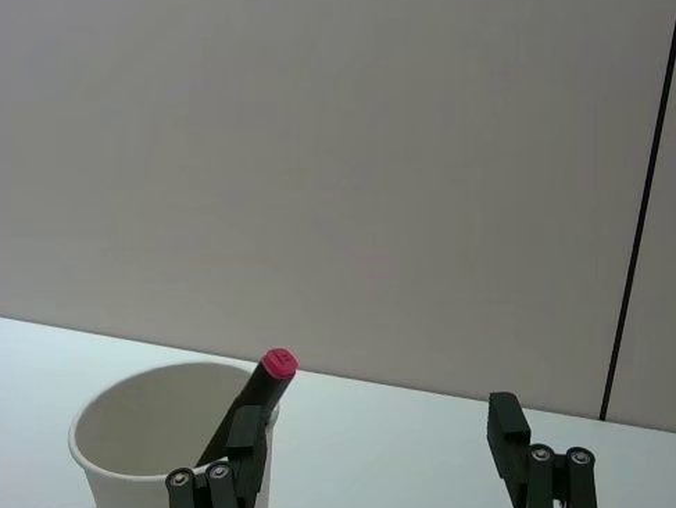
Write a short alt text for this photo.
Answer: A dark marker with a red end leans in a white cup on a white surface, with black gripper fingers in the foreground.
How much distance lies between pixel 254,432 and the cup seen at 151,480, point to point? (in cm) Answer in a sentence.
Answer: The distance is about 9 cm.
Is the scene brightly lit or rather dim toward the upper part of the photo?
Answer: Rather dim and grey
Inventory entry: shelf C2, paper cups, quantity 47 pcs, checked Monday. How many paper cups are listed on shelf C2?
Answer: 47 pcs
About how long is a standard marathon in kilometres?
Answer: About 42 kilometres
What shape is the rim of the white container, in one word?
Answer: Round
